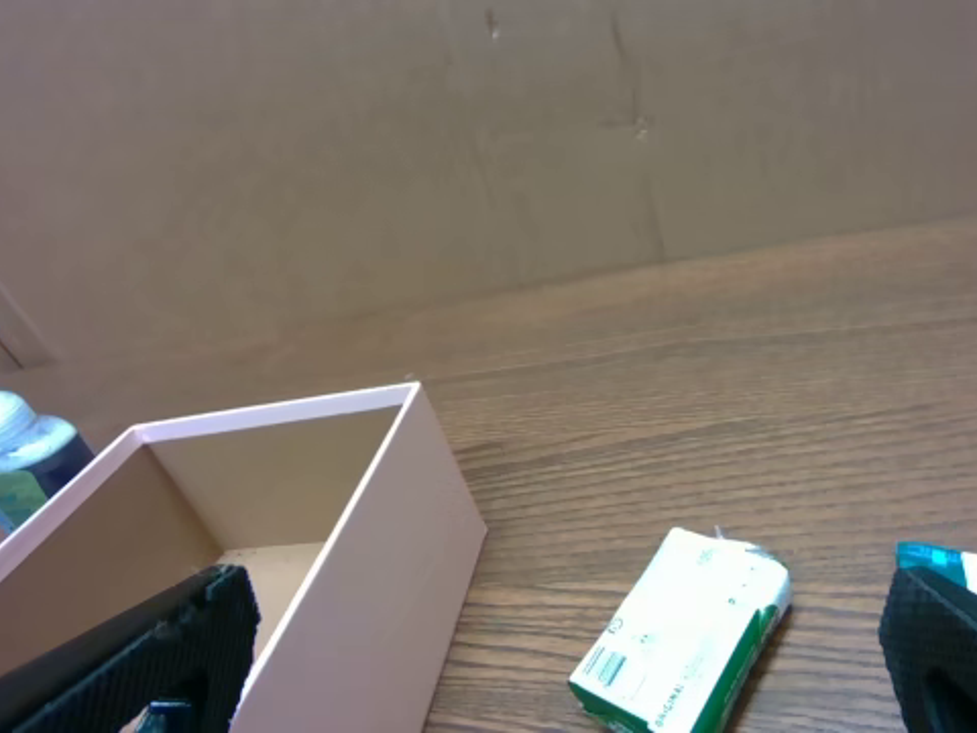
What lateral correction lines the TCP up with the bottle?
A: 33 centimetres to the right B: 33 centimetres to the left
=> B
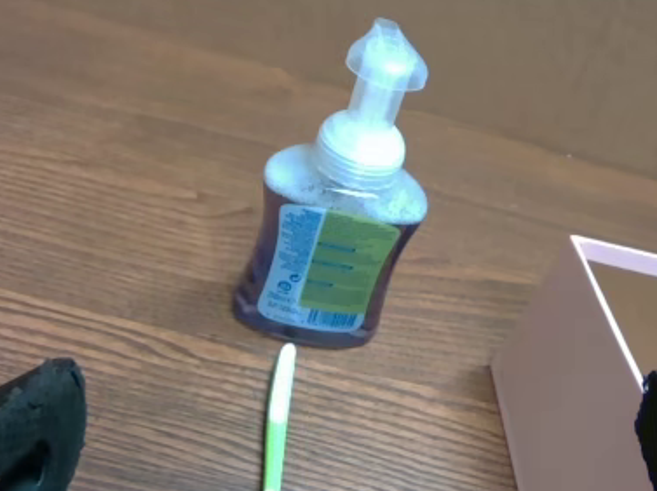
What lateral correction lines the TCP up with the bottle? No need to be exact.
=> 1 centimetre to the left.
